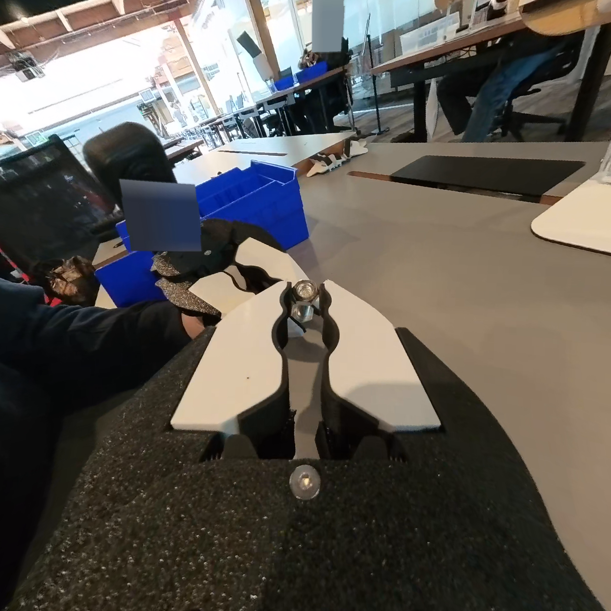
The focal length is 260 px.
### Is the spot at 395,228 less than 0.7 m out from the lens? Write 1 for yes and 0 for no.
1

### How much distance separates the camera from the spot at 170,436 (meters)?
0.060 m

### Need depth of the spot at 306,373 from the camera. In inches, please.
9.0 in

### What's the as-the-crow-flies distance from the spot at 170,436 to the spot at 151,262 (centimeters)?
31.9 cm

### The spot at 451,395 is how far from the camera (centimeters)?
6.9 cm

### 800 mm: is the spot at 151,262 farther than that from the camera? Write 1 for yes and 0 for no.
0

